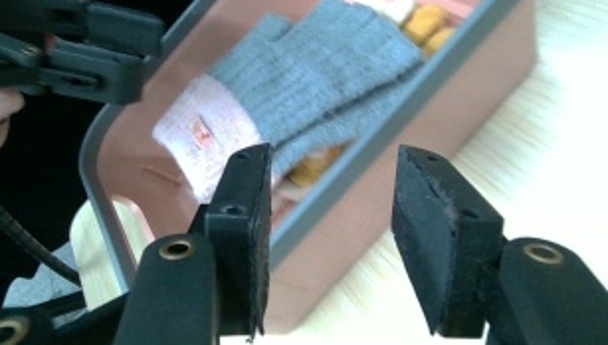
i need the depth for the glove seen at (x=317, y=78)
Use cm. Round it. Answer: About 24 centimeters.
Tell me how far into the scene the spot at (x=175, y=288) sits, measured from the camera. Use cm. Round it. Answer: The depth is 6 centimeters.
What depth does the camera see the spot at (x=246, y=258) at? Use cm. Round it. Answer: The spot at (x=246, y=258) sits about 7 centimeters away.
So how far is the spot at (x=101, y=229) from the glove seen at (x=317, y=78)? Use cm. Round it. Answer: About 15 centimeters apart.
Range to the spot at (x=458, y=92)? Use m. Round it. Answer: It's 0.21 meters away.
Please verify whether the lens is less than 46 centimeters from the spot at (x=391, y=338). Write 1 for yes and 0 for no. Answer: 1
